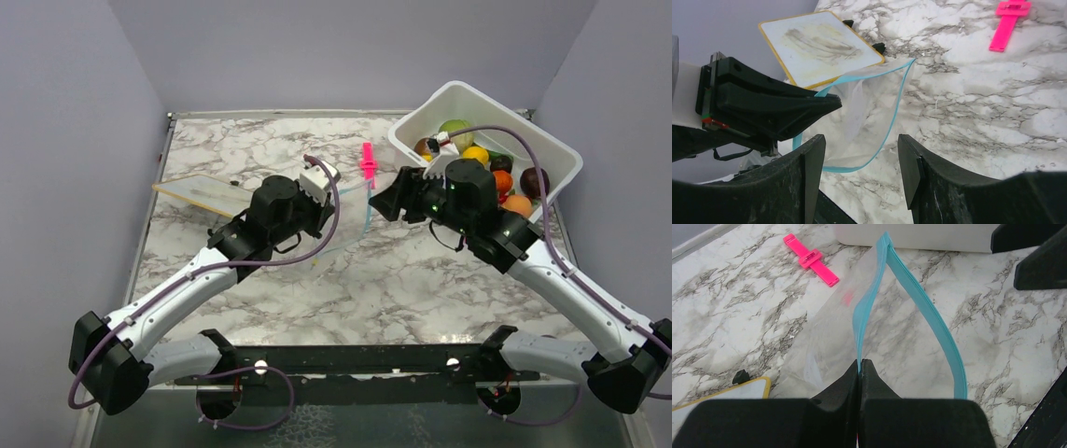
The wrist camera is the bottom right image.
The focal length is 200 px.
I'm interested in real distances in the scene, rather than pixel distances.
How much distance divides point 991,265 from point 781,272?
46.0 cm

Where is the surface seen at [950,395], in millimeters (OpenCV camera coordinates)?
(144, 105, 352)

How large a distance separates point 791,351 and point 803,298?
11.1cm

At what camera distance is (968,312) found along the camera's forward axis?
406 mm

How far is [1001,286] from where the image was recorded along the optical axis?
428mm

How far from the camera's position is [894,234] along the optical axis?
1.314 feet

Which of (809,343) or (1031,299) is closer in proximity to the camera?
(809,343)

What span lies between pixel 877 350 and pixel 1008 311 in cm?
28.5

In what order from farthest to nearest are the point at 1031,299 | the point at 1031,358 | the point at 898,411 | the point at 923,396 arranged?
1. the point at 1031,299
2. the point at 1031,358
3. the point at 923,396
4. the point at 898,411

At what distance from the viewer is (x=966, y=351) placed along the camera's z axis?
379mm

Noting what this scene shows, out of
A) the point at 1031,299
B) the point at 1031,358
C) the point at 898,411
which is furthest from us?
the point at 1031,299

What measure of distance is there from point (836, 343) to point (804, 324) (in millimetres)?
71

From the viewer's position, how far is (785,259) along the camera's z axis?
17.33 inches

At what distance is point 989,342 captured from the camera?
1.266ft

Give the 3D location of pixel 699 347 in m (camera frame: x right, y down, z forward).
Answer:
(-0.315, 0.022, 0.372)

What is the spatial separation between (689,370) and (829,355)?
0.25 metres

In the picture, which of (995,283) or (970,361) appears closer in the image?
(970,361)

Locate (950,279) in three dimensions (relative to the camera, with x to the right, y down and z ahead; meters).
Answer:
(0.174, -0.121, 0.431)

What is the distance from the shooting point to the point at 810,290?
0.42 m

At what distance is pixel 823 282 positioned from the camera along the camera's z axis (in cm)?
42.3

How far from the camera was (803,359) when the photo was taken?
0.37 metres

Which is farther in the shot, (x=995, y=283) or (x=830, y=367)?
(x=995, y=283)

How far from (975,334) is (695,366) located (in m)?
0.52
